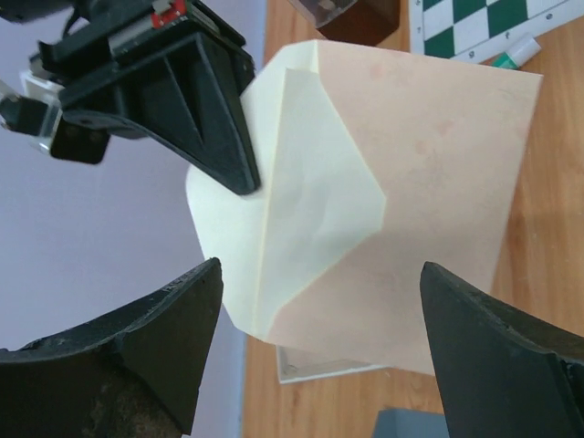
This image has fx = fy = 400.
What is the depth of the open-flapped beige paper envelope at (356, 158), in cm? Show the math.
Real size: about 15.4 cm
Opposite edges: (313, 350), (381, 49)
Size in the image = sqrt((381 - 313)^2 + (350 - 49)^2) = 309 px
Depth = focal length * real size / size in the image = 400 * 15.4 / 309 = 19.9 cm
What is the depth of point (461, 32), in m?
0.408
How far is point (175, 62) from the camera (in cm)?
19.9
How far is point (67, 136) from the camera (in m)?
0.261
